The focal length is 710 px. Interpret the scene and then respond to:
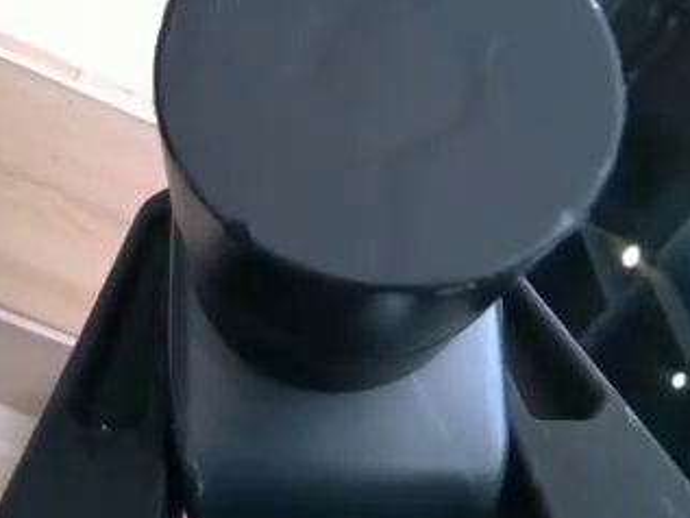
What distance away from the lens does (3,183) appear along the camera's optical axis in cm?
69.3

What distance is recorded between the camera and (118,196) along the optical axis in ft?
2.291

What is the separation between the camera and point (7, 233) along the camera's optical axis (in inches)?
28.54

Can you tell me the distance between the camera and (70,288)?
75.8 cm

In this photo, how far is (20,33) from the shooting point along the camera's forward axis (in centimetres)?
62.9

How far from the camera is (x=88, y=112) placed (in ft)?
2.141

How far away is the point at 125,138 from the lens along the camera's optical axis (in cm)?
66.7

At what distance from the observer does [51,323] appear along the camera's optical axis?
0.784 m

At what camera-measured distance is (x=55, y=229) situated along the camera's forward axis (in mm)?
720

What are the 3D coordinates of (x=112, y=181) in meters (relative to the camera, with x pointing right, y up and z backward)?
(-0.236, 0.079, -0.690)
